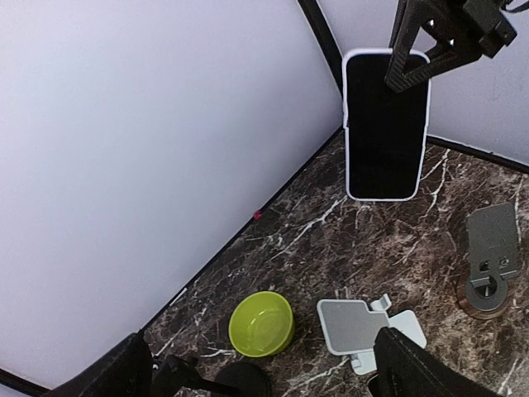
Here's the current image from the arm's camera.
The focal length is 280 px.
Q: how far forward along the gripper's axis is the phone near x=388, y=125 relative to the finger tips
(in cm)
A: 16.7
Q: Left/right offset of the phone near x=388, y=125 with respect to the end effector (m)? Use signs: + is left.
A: -0.109
